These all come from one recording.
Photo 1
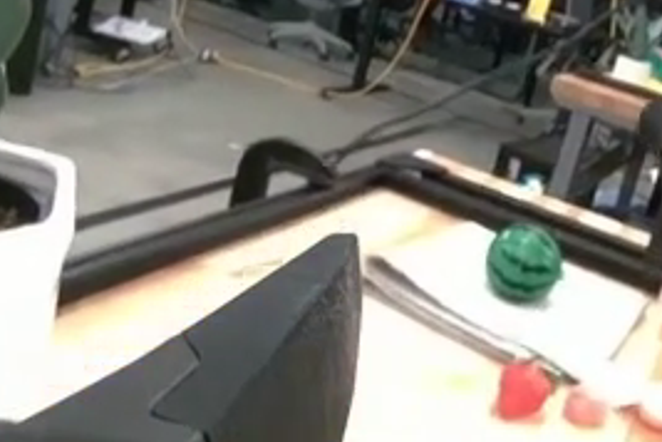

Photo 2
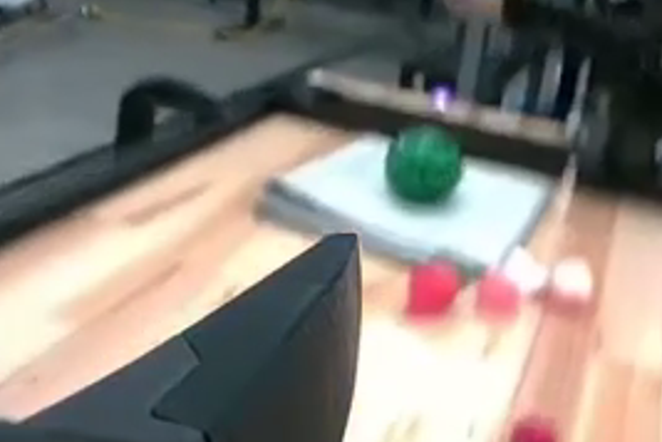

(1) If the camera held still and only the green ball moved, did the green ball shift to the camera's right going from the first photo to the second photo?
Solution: no
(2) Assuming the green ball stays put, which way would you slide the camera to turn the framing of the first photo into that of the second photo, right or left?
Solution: right
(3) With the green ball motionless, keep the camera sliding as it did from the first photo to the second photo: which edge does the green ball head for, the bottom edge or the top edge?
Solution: the top edge
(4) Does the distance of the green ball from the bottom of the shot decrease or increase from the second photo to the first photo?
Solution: decrease
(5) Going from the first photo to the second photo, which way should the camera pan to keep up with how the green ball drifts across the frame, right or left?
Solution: left
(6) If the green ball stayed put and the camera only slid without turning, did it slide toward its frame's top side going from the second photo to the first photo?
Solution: yes
